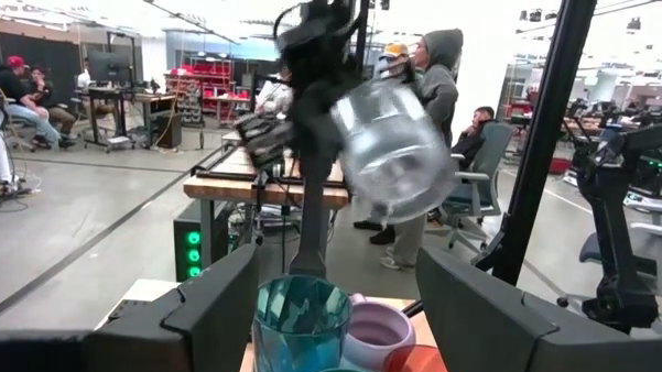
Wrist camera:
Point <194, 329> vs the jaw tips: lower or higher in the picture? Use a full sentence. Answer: In the picture, point <194, 329> appears lower than the jaw tips.
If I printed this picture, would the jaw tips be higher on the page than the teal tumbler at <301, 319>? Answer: Yes.
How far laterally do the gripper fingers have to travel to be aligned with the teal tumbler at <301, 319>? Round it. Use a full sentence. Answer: Seen from the wrist camera, the teal tumbler at <301, 319> is offset from the fingertips by 0.02 meters to the left.
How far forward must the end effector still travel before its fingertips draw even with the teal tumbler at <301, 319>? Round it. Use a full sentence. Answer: Moving straight along its axis, the tool tip reaches the level of the teal tumbler at <301, 319> after 0.20 meters.
